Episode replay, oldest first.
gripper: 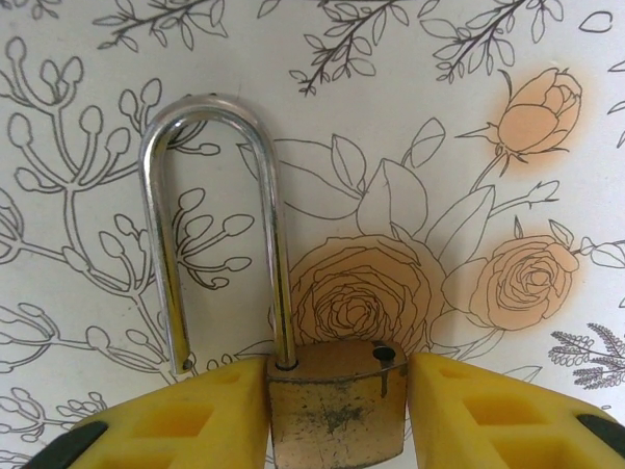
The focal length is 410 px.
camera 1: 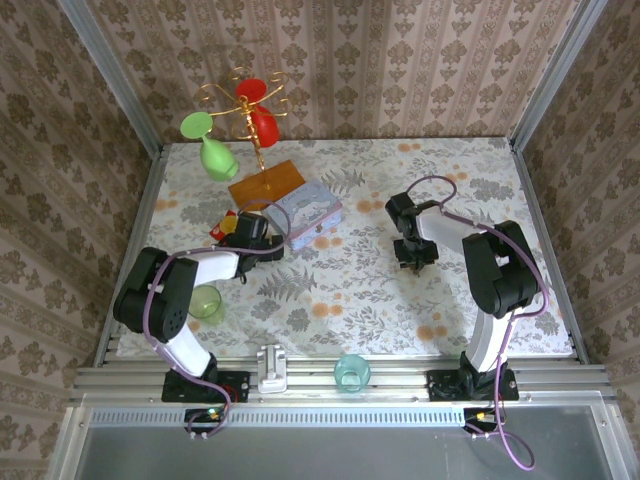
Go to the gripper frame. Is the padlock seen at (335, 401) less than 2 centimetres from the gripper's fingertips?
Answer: yes
